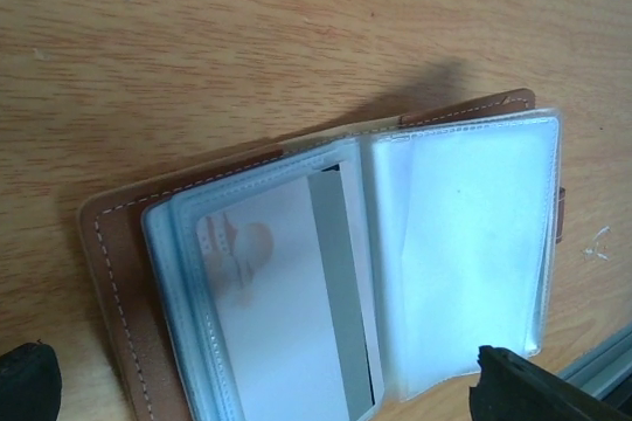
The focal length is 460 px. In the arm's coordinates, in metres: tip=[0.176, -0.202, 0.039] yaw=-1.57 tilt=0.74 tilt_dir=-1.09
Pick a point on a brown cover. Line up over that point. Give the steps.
Brown cover: at (110, 214)
Going straight down, the gripper lands at: (211, 339)
Offset right in the picture ≈ -0.021 m
Offset up in the picture ≈ 0.032 m
Picture right, in the arm's axes = (cos(yaw), sin(yaw)) = (cos(-1.57), sin(-1.57)) = (0.001, -1.000)
Picture up, in the arm's axes = (-sin(yaw), cos(yaw)) = (1.000, 0.001)
Move = offset right × picture right + offset up × picture up = -0.021 × (0.001, -1.000) + 0.032 × (1.000, 0.001) = (0.032, 0.021) m
New position = tip + move = (0.176, -0.202) + (0.032, 0.021) = (0.208, -0.181) m
Length of the move = √(0.032² + 0.021²) = 0.038 m
Lined up before moving (within 0.02 m)? 0.038 ≥ 0.02, so no
